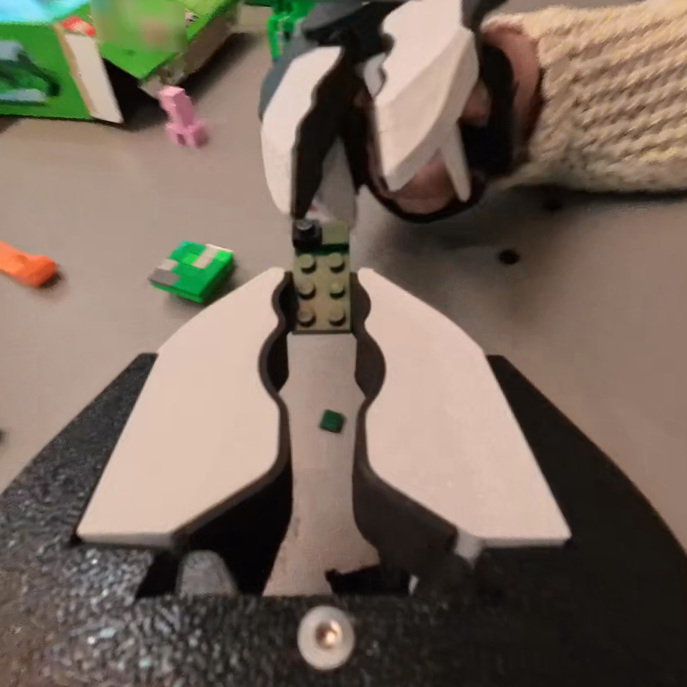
shallower of the orange brick separator at column 11, row 261 and the surface at column 596, row 526: The surface at column 596, row 526.
closer to camera (the grey worktop at column 550, row 355 vs the olive studded plate at column 322, row 297): The olive studded plate.
farther from camera (the surface at column 626, row 154 vs the surface at column 646, row 390): The surface at column 626, row 154.
